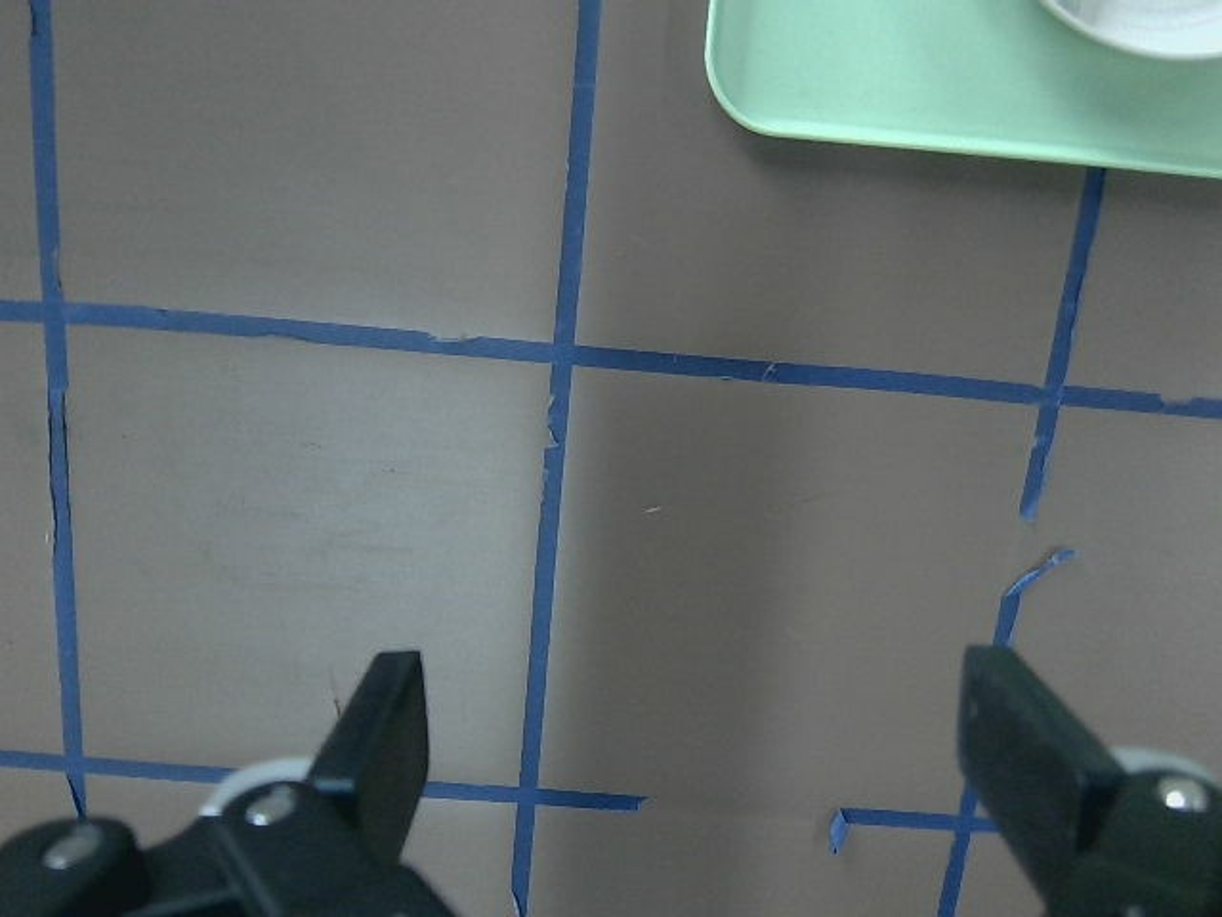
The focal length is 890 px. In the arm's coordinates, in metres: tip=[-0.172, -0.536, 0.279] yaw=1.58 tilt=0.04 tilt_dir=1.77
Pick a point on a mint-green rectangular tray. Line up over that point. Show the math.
Mint-green rectangular tray: at (986, 77)
Where the gripper would land: (638, 421)
Offset right in the picture ≈ 0.159 m
Offset up in the picture ≈ 0.155 m
Picture right, in the arm's axes = (cos(yaw), sin(yaw)) = (cos(1.58), sin(1.58)) = (-0.009, 1.000)
Picture up, in the arm's axes = (-sin(yaw), cos(yaw)) = (-1.000, -0.009)
Move = offset right × picture right + offset up × picture up = 0.159 × (-0.009, 1.000) + 0.155 × (-1.000, -0.009) = (-0.156, 0.158) m
Target = tip + move = (-0.172, -0.536) + (-0.156, 0.158) = (-0.328, -0.378) m
Distance to move = √((-0.156)² + 0.158²) = 0.222 m
Lined up before the move (within 0.02 m)? 0.222 ≥ 0.02, so no
